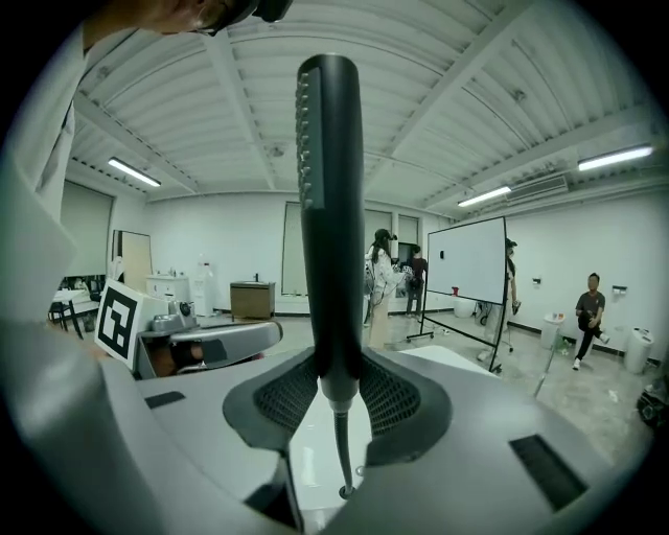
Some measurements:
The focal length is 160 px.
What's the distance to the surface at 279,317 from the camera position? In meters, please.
4.11
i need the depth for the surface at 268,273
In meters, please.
4.17
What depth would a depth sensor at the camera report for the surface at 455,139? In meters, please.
1.87
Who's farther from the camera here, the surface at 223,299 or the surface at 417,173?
surface at 223,299
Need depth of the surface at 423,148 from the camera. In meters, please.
2.31
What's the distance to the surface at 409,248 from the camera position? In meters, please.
4.85
